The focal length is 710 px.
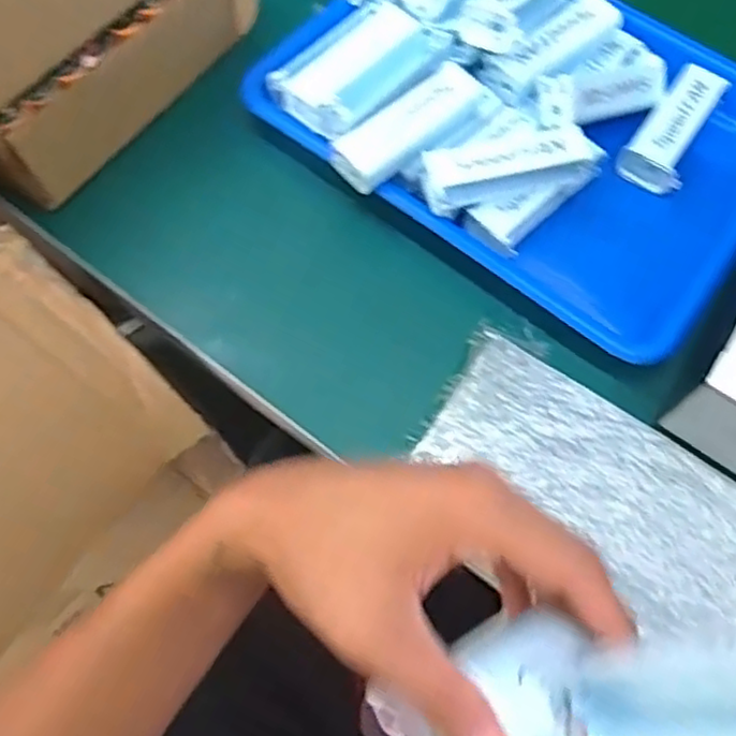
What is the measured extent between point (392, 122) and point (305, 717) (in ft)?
1.363

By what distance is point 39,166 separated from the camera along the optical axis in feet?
1.435

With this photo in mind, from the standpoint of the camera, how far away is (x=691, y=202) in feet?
1.476

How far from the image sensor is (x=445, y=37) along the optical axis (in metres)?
0.451

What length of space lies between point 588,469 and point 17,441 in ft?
1.026

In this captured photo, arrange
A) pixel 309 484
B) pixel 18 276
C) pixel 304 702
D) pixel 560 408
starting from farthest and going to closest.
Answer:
pixel 304 702 → pixel 560 408 → pixel 18 276 → pixel 309 484

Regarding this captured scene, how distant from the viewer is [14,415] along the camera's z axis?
39.9 cm

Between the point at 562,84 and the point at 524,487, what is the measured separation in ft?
0.812

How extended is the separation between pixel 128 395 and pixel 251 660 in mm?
234

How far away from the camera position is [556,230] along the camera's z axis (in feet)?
1.487

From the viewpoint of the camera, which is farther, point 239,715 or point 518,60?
point 239,715

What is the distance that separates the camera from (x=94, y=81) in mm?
431

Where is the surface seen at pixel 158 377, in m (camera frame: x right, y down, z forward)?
(-0.123, 0.004, 0.436)

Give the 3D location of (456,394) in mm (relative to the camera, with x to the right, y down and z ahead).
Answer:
(53, 15, 420)

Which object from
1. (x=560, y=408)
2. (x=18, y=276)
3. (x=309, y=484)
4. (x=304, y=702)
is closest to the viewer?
(x=309, y=484)

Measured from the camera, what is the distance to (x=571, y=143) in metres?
0.420

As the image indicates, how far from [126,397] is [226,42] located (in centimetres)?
27.3

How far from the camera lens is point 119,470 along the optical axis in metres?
0.442

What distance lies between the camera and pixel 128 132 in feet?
1.574

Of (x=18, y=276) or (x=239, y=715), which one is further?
(x=239, y=715)

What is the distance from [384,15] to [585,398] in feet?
0.933

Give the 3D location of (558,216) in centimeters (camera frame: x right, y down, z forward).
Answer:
(12.8, -10.2, 45.8)

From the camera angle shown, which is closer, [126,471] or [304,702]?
[126,471]
